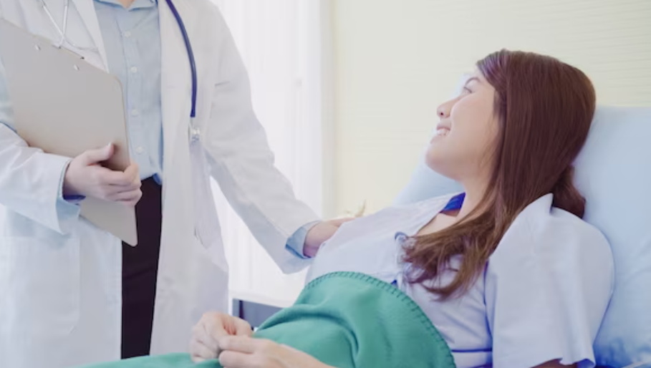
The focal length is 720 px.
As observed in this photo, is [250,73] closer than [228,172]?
No

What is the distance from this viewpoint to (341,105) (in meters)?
2.79

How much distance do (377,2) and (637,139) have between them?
5.02 ft

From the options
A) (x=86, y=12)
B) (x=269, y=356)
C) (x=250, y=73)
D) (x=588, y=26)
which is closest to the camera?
(x=269, y=356)

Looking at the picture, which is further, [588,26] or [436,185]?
[588,26]

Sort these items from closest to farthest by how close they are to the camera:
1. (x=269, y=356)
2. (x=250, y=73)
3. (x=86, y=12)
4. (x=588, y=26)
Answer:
(x=269, y=356), (x=86, y=12), (x=588, y=26), (x=250, y=73)

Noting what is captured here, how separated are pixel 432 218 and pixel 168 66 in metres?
0.62

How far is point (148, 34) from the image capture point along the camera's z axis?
151 centimetres

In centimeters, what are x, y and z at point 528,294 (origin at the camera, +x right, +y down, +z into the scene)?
(31, 17, 109)

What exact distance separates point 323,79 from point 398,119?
14.3 inches

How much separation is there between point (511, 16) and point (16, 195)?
1.58 meters

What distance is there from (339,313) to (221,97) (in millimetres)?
689

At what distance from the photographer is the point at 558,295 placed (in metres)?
1.09

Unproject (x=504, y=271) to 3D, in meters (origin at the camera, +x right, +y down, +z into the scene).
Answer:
(0.28, 0.14, 1.12)

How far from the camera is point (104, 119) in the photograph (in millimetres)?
1229

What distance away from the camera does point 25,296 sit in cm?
134

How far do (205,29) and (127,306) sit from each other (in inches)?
24.9

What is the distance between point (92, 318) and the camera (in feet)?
4.53

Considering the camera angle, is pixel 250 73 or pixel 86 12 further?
pixel 250 73

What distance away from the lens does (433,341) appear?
1.10 metres

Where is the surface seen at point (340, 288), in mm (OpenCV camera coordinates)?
(25, 172, 1183)

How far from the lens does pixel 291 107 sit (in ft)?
9.20

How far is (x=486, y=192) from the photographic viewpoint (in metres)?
1.31
